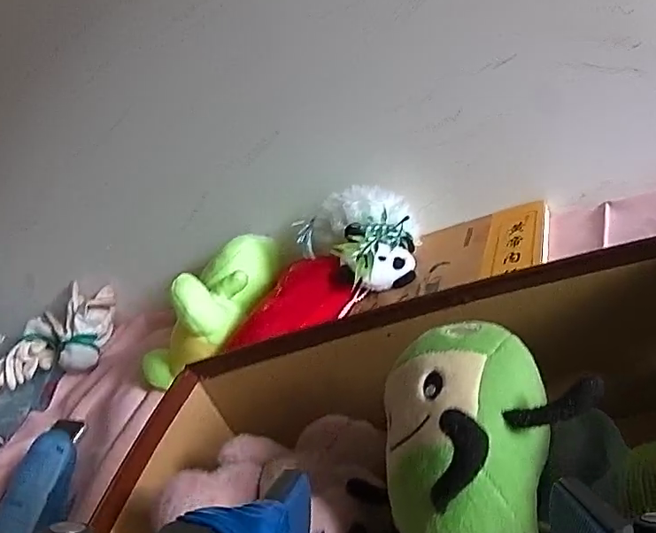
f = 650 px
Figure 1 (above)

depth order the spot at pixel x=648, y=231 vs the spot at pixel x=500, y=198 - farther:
the spot at pixel x=500, y=198
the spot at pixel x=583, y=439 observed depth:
256 mm
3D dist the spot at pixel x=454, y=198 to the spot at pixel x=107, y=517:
463 mm
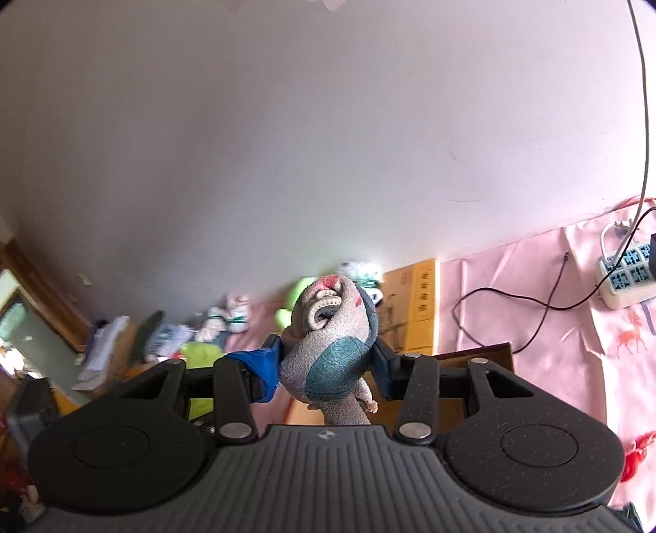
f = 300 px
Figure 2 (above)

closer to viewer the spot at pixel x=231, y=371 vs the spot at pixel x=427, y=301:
the spot at pixel x=231, y=371
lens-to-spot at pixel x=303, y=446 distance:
52 mm
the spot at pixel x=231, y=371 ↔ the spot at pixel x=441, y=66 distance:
499 mm
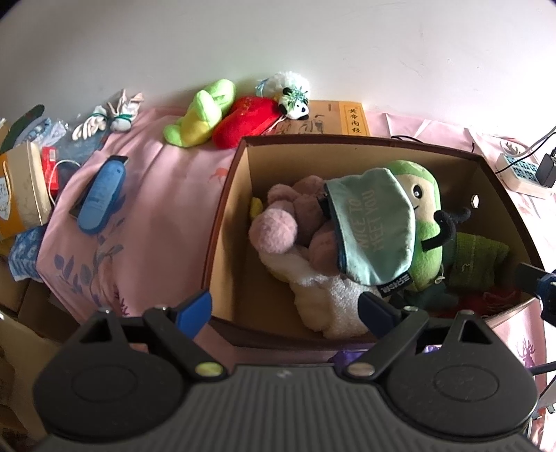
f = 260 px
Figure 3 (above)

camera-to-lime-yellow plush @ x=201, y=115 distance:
415 mm
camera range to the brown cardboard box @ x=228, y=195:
235 mm
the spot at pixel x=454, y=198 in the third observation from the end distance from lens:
651 mm
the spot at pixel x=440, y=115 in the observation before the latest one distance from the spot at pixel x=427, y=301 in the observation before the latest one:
330 mm
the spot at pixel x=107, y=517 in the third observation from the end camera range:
309 mm
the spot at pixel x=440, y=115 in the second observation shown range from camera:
439 mm
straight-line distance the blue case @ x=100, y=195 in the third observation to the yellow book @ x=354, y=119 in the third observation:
512 mm
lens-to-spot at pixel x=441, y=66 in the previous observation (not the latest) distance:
380 mm
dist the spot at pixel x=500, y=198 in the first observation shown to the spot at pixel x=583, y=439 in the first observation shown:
410 mm
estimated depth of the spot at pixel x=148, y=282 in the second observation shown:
1103 mm
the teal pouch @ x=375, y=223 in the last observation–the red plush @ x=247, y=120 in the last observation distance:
328 mm
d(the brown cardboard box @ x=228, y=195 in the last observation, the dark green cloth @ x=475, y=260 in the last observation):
272 mm
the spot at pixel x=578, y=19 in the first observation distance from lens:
529 mm
